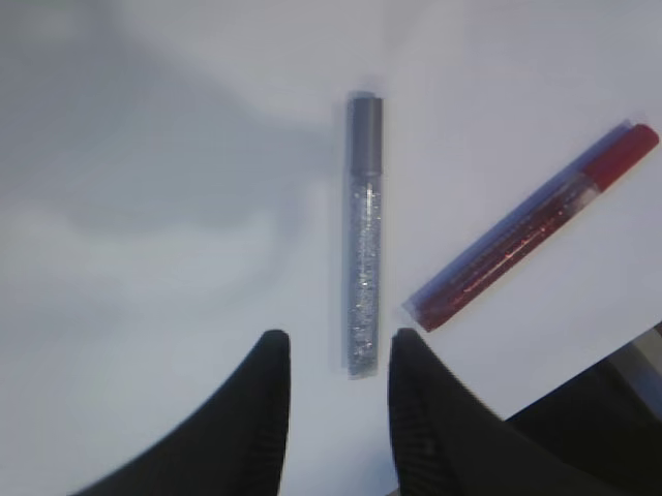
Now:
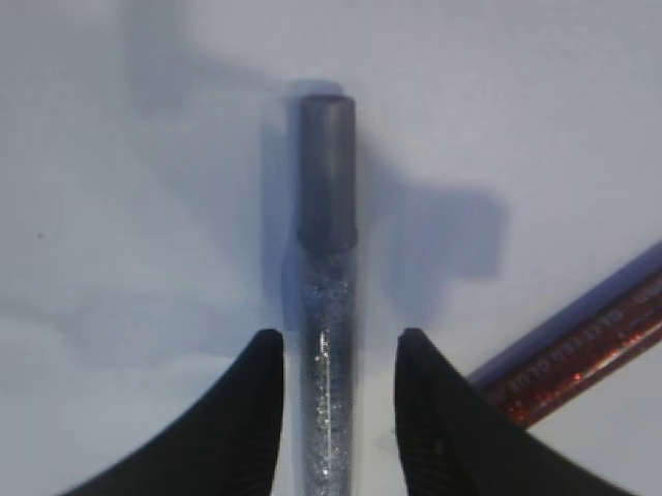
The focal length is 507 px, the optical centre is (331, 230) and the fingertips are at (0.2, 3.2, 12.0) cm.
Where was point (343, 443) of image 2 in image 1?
[375, 299]
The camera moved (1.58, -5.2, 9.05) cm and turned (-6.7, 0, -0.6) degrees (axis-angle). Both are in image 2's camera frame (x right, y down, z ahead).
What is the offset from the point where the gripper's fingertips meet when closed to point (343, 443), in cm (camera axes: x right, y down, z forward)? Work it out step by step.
Match in image 1: (375, 299)
Lens distortion: small
With the camera's turn undone = (375, 299) rotated by (6.7, 0, 0.6) degrees = (374, 240)
Shift in y = 240 − 443 = -203 px
Pixels from centre = 240 − 230 = 10 px
Depth = (focal length × move down − pixels from centre × move ahead) / shift = (507 × (-5.2) − 10 × 9.05) / (-203) = (-2636.4 − 90.5) / (-203) = -2726.9 / (-203) = 13.4 cm
Right of the camera = (x − centre x) × depth / focal length = (343 − 331) × 13.4 / 507 = 0.3 cm
Down from the camera = (y − centre y) × depth / focal length = (443 − 230) × 13.4 / 507 = 5.6 cm
From the fingertips = (right, down, depth) − fingertips = (0.3, 5.6, 13.4) − (0.2, 3.2, 12.0) = (0.1, 2.4, 1.4) cm
If I closed now, would that point be between the fingertips? no
